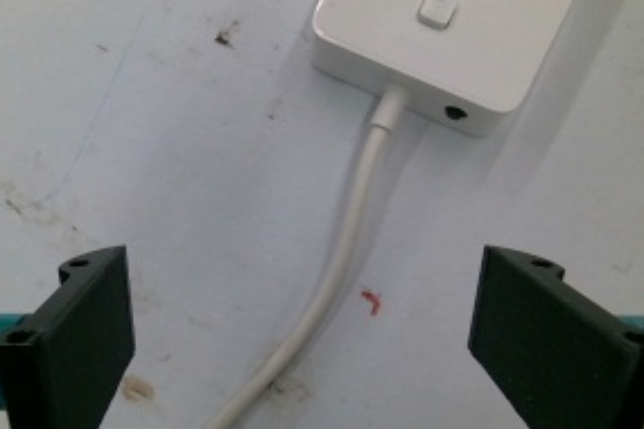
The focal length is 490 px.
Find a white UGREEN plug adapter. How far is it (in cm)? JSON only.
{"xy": [457, 50], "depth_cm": 18.4}
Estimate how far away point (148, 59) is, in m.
0.230
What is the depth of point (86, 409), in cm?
8.4
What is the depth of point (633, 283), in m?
0.199
